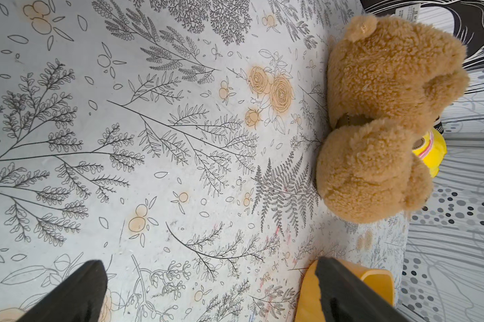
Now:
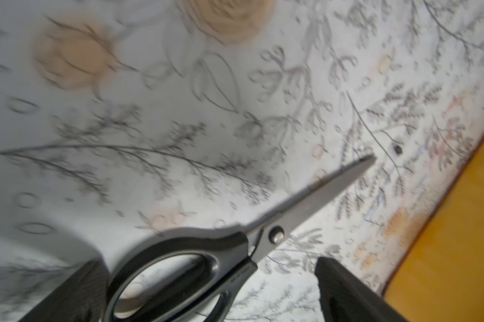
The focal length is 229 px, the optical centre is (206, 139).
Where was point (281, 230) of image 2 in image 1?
out of view
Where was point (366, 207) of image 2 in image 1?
out of view
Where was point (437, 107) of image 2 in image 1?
[251, 290]
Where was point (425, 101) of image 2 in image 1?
[240, 293]
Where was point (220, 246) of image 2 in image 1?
out of view
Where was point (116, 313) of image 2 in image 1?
out of view
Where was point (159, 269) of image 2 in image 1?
out of view
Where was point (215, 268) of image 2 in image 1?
out of view
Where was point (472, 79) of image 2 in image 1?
[269, 264]
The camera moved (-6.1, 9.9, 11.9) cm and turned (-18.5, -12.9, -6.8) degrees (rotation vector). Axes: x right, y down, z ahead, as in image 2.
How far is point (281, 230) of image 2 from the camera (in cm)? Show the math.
Match in image 1: out of view, so can't triangulate
Depth by eye ≈ 13.2 cm
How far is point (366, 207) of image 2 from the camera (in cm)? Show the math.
Match in image 1: out of view, so can't triangulate
Depth by eye ≈ 16.5 cm
